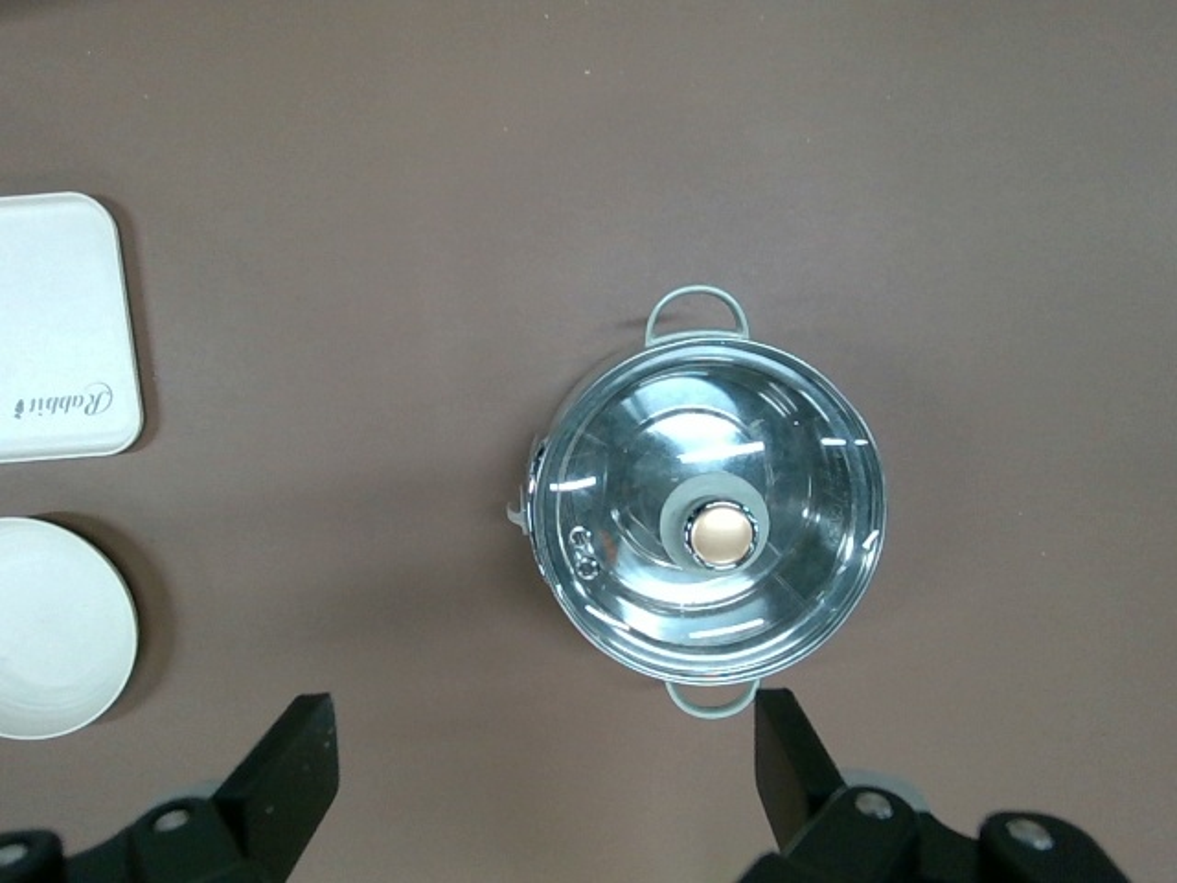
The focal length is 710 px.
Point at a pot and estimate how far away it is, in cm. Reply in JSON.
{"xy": [708, 525], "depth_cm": 44.2}
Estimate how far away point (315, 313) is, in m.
0.60
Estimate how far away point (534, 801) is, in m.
0.65
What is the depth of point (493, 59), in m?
0.58
